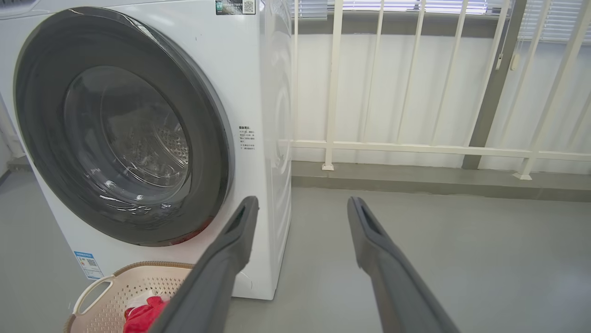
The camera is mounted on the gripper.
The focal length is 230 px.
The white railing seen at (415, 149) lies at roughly 1.3 metres from the camera.
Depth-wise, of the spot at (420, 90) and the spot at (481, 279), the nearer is the spot at (481, 279).
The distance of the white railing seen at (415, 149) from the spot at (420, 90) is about 0.3 metres.
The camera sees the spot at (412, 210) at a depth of 1.1 metres.
